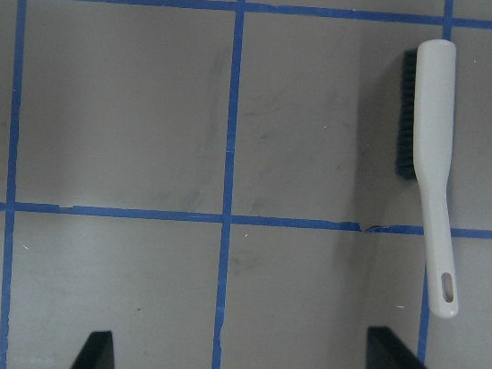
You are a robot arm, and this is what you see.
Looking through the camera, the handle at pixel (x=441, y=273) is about 39.7cm away.
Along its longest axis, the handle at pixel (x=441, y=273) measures 12.6cm.
